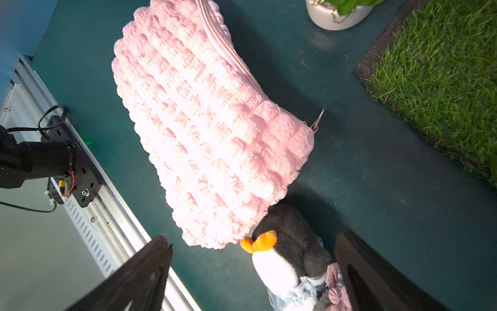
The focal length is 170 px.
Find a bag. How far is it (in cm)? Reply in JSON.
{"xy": [228, 147], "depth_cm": 17.9}
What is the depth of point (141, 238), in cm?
30.1
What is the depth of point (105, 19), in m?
0.347
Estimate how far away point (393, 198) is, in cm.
19.0
